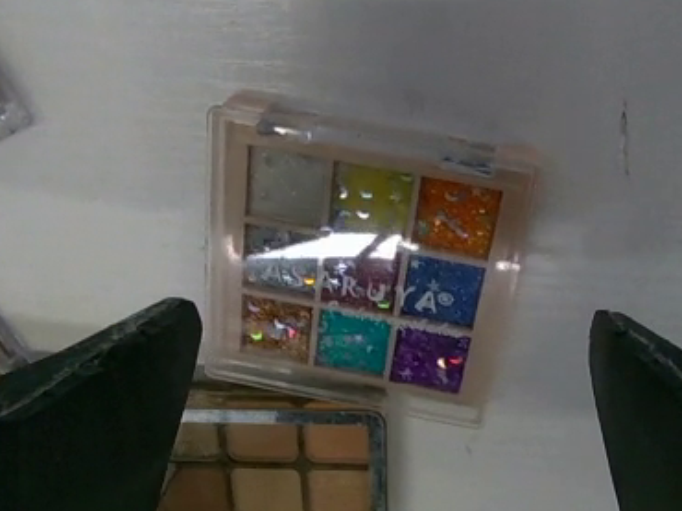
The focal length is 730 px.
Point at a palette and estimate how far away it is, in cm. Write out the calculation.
Location: (367, 242)
Opposite edges: (211, 231), (512, 287)
Apparent size = sqrt((512 - 211)^2 + (287 - 231)^2) = 306 px
Physical size: about 7.2 cm
Distance from the camera = focal length * physical size / apparent size = 730 * 7.2 / 306 = 17.2 cm
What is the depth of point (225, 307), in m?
0.182
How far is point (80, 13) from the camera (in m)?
0.155
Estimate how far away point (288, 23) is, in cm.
15.0
